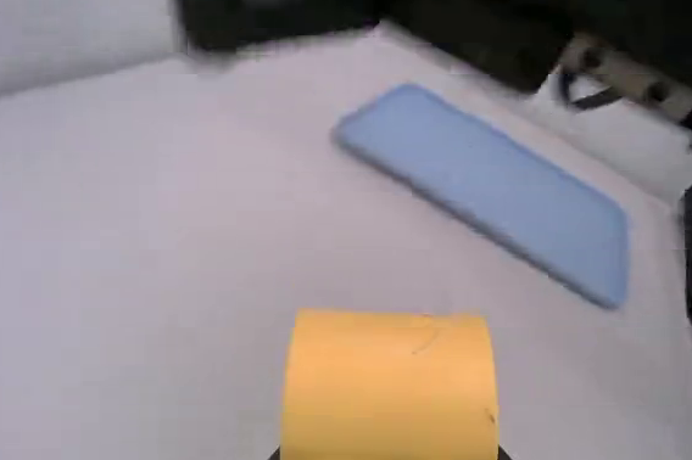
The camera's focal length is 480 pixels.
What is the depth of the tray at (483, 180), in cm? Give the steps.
Physical span ≈ 40.7 cm
Opposite edges: (366, 105), (628, 266)
Span in pixels = √((628 − 366)² + (266 − 105)²) = 308 px
Distance = focal length × physical span / span in pixels = 480 × 40.7 / 308 = 63.4 cm
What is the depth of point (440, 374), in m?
0.07
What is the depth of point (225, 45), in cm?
8.0
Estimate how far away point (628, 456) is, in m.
0.38
